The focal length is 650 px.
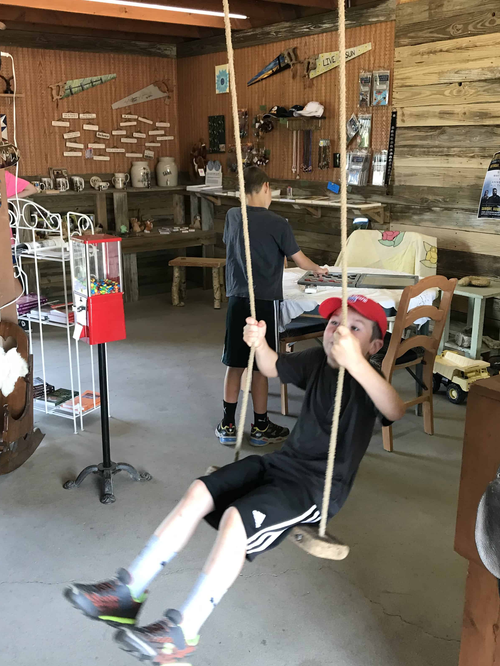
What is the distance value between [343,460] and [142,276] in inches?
253

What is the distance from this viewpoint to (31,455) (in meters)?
3.56

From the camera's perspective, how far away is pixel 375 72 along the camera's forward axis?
5494mm

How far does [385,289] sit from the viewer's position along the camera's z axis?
13.0 ft

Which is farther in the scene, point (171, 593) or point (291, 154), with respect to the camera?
point (291, 154)

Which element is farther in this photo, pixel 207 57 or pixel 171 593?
pixel 207 57

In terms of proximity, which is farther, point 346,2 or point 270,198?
point 346,2

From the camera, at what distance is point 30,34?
681 centimetres

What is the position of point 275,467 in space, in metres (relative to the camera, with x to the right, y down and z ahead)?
(0.08, 0.41, 2.01)

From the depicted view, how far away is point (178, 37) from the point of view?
307 inches

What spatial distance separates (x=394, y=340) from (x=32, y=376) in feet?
6.53

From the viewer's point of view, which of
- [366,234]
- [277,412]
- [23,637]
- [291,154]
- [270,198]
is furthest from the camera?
[291,154]

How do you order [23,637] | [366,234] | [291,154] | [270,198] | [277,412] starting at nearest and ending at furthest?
1. [23,637]
2. [270,198]
3. [277,412]
4. [366,234]
5. [291,154]

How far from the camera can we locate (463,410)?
166 inches

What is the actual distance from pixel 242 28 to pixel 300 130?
144 cm

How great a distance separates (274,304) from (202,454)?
912 millimetres

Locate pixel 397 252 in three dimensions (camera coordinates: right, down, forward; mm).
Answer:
(1152, -633, 5112)

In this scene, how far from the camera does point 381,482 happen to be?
10.8 ft

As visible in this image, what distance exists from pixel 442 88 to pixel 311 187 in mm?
1655

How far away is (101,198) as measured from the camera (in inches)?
287

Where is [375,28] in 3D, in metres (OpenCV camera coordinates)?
(1.06, -2.59, 5.46)

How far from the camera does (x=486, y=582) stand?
1.64 meters

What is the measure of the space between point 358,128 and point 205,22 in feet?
7.06
